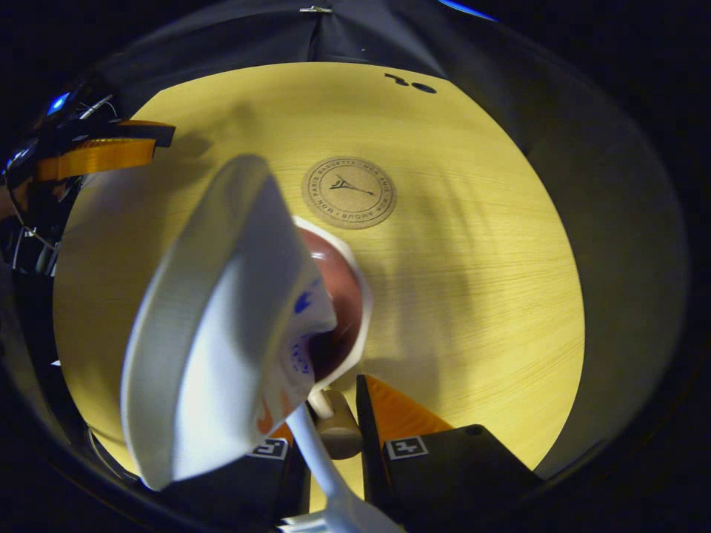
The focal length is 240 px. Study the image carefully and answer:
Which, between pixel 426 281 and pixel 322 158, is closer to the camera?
pixel 426 281

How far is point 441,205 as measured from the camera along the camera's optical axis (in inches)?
8.29

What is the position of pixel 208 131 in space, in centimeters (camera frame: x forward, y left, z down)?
(22.2, 18.9, -21.0)

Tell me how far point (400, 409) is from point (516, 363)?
152 mm

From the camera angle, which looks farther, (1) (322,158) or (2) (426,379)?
(1) (322,158)

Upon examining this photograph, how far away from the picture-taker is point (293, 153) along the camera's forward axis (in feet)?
0.703

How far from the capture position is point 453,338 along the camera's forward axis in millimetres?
169

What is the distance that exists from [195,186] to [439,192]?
24.7cm

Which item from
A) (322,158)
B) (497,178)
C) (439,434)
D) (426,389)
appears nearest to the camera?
(439,434)

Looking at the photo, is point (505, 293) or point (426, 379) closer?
point (426, 379)

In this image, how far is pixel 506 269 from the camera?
0.643 ft

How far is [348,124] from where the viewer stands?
24.1cm

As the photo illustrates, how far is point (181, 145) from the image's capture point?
210 millimetres

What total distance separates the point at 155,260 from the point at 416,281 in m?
0.232

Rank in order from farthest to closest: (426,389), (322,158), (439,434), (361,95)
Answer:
(361,95)
(322,158)
(426,389)
(439,434)

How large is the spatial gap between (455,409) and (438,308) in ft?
0.328

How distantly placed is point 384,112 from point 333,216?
0.708 ft

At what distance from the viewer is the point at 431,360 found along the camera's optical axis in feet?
0.531

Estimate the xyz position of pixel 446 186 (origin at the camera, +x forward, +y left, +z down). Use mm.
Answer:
(221, -96, -94)

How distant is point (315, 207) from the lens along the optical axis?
194 millimetres

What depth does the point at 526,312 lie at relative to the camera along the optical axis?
18.4 cm

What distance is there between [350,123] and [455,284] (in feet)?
0.778

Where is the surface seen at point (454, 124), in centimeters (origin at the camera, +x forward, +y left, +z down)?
(27.3, -15.4, -24.0)
